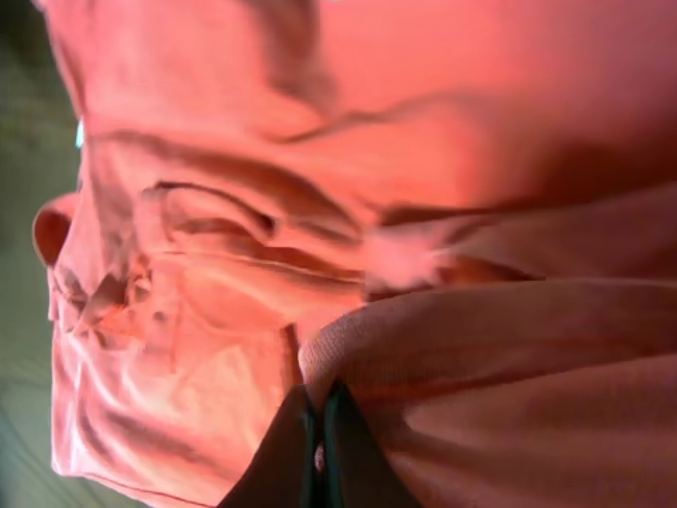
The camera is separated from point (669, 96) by 12.5 centimetres.
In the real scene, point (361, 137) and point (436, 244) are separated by 4.9 centimetres, point to point.
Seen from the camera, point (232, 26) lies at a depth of 17.5 centimetres.
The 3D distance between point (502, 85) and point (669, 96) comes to 4.3 centimetres.
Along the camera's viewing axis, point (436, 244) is 14.3 centimetres out.
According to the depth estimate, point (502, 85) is 14.3 centimetres from the camera.
